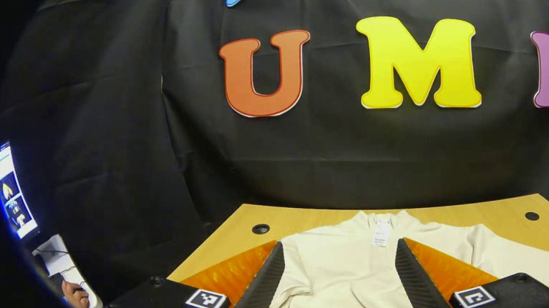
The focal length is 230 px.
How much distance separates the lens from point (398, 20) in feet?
1.467

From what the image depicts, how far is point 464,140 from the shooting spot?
461 millimetres

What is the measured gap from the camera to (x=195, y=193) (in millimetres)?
903

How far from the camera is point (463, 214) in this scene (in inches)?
18.14

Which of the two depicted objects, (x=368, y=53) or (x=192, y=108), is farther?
(x=192, y=108)

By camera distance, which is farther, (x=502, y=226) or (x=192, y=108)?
(x=192, y=108)

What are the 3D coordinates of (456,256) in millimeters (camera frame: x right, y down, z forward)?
(359, 260, 321)

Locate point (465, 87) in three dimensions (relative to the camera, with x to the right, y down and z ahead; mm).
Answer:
(483, -206, 417)

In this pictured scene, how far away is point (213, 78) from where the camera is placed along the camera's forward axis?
0.744m

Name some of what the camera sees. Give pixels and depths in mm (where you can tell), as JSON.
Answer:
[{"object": "lit screen", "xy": [11, 191]}, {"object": "wooden table", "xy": [516, 230], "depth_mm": 297}, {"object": "cream garment", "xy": [344, 294], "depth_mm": 336}]

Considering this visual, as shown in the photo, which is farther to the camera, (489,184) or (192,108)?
(192,108)

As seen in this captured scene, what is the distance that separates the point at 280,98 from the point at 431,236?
1.966 feet

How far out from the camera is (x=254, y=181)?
0.788 metres

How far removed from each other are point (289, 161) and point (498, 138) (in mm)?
649

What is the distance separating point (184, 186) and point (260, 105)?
19.40 inches

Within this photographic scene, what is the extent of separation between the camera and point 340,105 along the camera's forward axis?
58.7 centimetres

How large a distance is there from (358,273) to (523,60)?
31.74 inches

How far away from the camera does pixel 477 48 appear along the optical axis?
1.200ft
